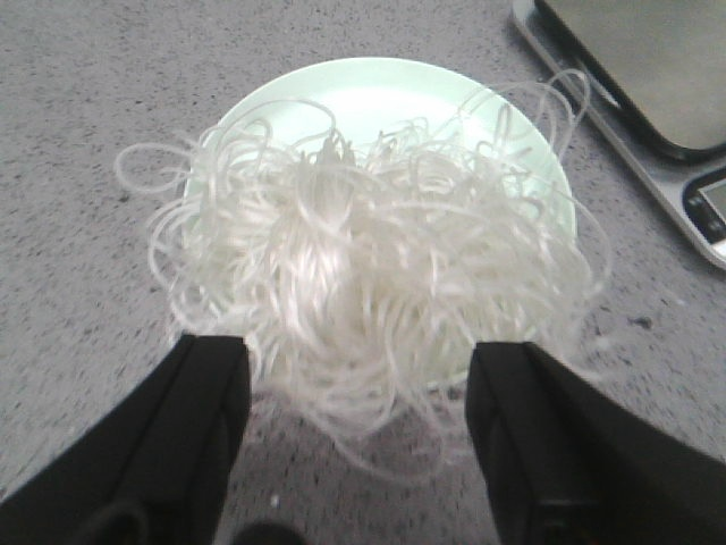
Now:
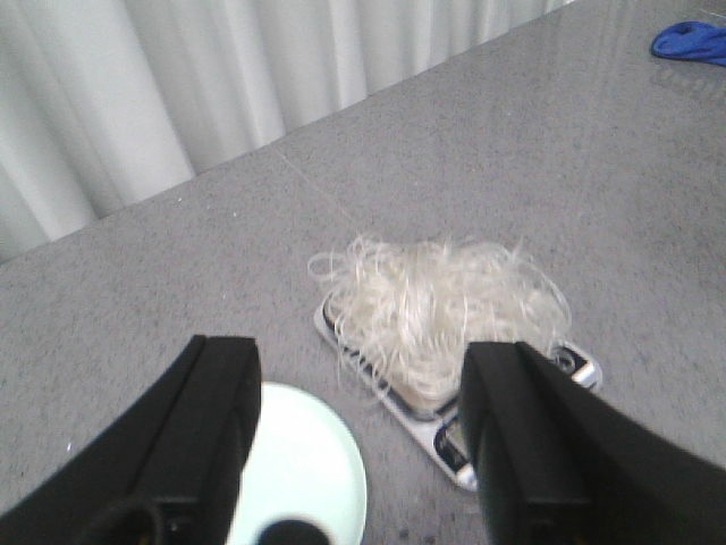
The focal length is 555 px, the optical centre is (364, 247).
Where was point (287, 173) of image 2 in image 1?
out of view
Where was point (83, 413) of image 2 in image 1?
[176, 46]
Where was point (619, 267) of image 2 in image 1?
out of view
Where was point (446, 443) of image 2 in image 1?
[702, 197]
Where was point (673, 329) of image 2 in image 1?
out of view
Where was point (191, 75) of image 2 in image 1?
out of view
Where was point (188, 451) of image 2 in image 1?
on the gripper
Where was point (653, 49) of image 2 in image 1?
out of view
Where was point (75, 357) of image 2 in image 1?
out of view
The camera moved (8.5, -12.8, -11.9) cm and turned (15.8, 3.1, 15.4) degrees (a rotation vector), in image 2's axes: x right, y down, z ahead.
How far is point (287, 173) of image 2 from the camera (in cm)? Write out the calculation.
Same point in image 1: out of view, so can't triangulate
Depth by eye: about 68.0 cm
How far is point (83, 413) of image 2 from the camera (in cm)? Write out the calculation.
Same point in image 1: (176, 46)
Lens distortion: small
Without the rotation = (176, 46) rotated by (-15.8, -3.1, -15.4) degrees = (126, 261)
Parallax in y = 261 - 413 = -152 px
Pixels from centre = 261 - 247 = 14 px
Depth = (focal length * move down - pixels from centre * move ahead) / parallax = (555 * (-12.8) - 14 * (-11.9)) / (-152) = (-7104 - (-166.6)) / (-152) = -6937.4 / (-152) = 45.6 cm
